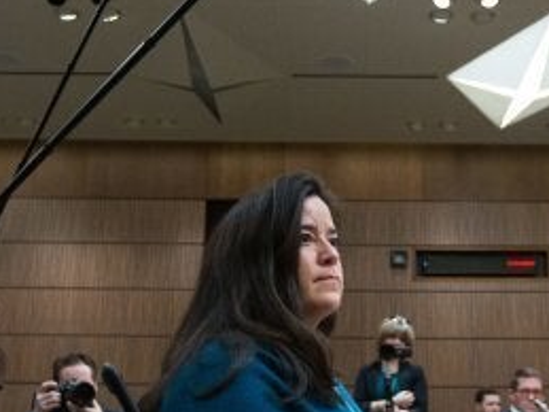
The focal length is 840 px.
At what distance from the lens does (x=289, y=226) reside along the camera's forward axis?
1234mm

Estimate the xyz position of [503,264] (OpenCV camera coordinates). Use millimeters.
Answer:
(2273, 582, 8124)

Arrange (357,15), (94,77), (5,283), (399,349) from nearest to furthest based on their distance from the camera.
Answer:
(399,349), (357,15), (94,77), (5,283)

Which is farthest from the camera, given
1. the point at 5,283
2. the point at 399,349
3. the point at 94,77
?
the point at 5,283

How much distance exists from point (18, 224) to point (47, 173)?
1.86 feet

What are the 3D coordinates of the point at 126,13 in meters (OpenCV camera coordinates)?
(-1.02, -1.35, 6.00)

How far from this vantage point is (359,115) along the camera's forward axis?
25.2 feet

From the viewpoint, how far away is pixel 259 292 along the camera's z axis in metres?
1.19

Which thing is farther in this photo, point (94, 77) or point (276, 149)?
point (276, 149)

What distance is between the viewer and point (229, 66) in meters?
6.79

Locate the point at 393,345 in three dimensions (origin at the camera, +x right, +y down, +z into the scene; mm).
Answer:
(666, 772, 4655)

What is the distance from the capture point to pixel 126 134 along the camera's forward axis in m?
8.47

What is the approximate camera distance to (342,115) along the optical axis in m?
7.70

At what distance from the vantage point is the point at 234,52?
659 centimetres

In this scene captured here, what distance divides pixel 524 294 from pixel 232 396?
7.45m

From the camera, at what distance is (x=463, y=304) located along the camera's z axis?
806 cm

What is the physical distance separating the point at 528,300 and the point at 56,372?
5569 millimetres

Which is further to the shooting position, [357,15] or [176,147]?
[176,147]

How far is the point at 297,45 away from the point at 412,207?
2608 millimetres

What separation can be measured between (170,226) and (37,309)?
4.75ft

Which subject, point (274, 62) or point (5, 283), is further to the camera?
point (5, 283)

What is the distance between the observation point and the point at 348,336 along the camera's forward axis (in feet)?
26.6

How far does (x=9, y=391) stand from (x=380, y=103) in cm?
428
